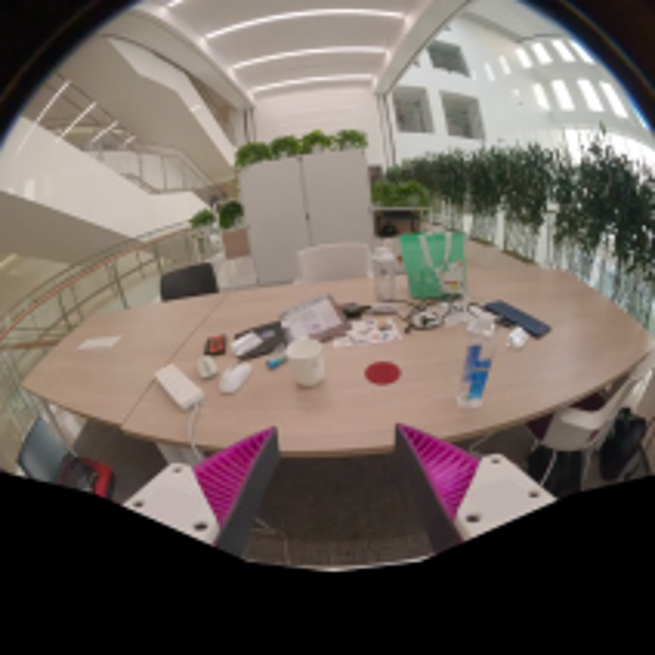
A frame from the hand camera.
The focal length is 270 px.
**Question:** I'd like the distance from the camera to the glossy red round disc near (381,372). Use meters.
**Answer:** About 0.673 m.

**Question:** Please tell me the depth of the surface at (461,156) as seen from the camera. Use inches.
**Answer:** Roughly 127.2 in.

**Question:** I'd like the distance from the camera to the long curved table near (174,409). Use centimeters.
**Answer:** About 60.9 cm from the camera.

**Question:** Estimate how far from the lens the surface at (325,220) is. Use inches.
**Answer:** It's 120.4 in away.

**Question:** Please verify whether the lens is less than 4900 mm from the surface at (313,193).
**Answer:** yep

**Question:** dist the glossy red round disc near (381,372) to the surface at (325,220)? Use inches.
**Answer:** My estimate is 108.9 in.

